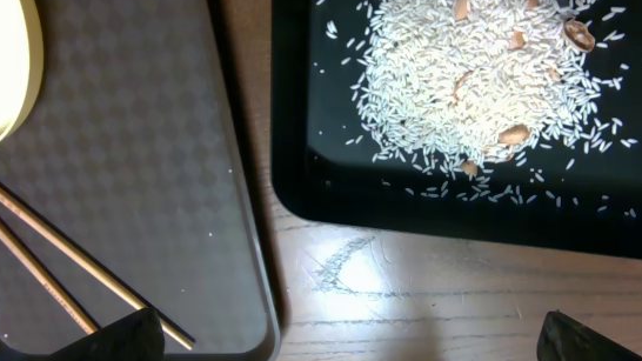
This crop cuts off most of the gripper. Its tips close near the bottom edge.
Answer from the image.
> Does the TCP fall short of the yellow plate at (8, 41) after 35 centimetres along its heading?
No
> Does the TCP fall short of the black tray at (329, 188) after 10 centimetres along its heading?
Yes
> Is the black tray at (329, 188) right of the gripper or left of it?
left
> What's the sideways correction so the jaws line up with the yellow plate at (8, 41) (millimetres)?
left 223
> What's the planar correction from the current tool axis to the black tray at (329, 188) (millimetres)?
left 12 and down 24
